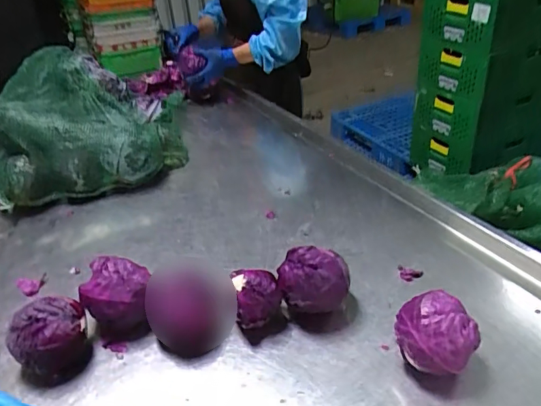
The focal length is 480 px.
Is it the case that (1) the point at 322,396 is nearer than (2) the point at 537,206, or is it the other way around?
(1) the point at 322,396

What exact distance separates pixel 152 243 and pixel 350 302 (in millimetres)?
440

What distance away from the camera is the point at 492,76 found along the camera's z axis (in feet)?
6.072

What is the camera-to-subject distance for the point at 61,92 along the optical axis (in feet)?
4.108

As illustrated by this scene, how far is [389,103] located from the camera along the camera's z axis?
8.337 feet

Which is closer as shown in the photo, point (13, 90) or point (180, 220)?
point (180, 220)

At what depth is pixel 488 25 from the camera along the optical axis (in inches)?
69.18

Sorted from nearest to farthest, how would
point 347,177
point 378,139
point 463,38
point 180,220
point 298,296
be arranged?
point 298,296
point 180,220
point 347,177
point 463,38
point 378,139

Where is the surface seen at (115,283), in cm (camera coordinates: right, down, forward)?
(-24.3, 12.7, 75.8)

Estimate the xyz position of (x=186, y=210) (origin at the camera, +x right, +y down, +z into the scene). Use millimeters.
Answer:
(-189, 17, 1089)

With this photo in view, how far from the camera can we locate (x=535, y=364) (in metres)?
0.679

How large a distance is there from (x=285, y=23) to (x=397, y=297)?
2.746 feet

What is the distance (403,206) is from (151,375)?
0.601 meters

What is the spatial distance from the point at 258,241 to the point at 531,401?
1.776 feet

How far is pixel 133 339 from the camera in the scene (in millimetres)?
786

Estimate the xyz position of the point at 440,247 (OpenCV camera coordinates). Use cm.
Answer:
(32.6, 8.6, 91.1)

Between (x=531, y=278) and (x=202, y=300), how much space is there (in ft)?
1.881

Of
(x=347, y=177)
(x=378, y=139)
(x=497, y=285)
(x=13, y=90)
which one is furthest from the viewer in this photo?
(x=378, y=139)

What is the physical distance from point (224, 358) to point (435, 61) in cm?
170.8

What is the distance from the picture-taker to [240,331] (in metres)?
0.771

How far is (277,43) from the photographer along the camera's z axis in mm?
1396

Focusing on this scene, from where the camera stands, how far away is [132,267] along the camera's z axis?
0.786 m

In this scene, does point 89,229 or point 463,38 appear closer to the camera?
point 89,229
